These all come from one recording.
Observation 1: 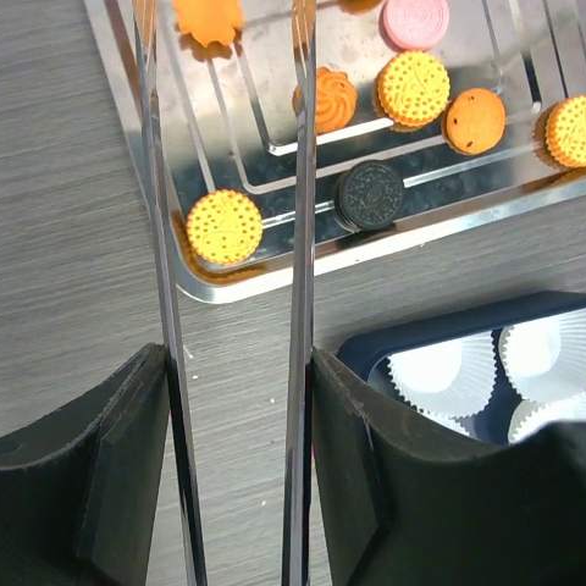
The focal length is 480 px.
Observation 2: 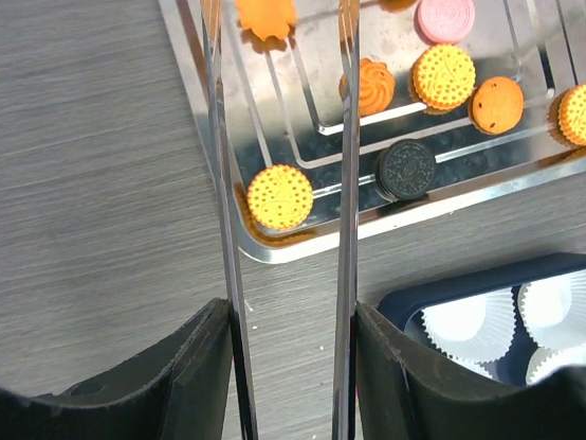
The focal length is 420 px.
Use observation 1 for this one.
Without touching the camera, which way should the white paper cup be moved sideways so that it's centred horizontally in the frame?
left
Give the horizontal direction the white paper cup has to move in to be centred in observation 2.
left
